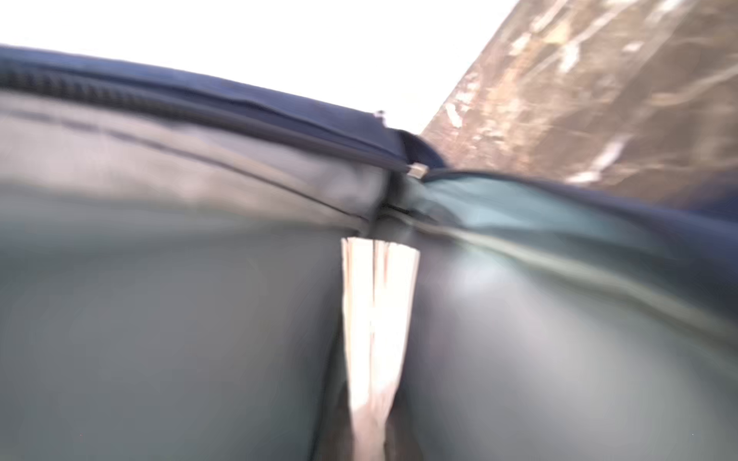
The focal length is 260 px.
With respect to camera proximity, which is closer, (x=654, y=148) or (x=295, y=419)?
(x=295, y=419)

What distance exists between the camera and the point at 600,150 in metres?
0.123

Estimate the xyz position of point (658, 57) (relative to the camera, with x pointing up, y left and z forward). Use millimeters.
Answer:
(70, -126, 111)

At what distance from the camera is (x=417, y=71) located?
0.304 metres

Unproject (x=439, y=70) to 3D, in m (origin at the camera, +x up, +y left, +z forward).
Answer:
(0.174, -0.084, 0.300)

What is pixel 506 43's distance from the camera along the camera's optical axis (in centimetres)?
20.9

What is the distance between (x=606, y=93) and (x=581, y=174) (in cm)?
3.9

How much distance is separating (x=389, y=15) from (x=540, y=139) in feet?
0.677

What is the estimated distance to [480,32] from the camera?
0.254 m

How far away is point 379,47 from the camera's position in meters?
0.288

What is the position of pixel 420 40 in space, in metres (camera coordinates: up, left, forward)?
(0.193, -0.058, 0.278)

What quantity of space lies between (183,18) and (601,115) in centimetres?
39.2

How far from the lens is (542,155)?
0.151m

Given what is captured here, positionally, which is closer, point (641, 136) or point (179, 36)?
point (641, 136)

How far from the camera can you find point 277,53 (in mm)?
304

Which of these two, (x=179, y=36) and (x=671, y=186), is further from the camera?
(x=179, y=36)

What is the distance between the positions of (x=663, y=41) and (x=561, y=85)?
0.042 meters

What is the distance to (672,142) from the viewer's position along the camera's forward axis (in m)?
0.100

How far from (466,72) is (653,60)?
0.165 metres

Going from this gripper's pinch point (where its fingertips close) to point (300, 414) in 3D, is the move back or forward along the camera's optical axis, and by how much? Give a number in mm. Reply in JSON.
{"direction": "back", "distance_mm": 22}

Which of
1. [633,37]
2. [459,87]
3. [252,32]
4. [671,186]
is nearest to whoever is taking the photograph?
[671,186]

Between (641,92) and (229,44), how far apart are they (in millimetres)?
369

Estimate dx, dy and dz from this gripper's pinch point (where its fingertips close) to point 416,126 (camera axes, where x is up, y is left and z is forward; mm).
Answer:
(179, -67, 248)

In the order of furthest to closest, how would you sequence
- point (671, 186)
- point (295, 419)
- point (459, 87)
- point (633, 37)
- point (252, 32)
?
point (252, 32), point (459, 87), point (633, 37), point (671, 186), point (295, 419)

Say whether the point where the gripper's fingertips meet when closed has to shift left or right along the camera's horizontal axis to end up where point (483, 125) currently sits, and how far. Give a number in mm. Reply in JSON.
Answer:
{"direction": "right", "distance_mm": 95}

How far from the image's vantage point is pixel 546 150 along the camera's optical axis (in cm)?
14.9

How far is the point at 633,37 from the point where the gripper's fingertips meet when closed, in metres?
0.189
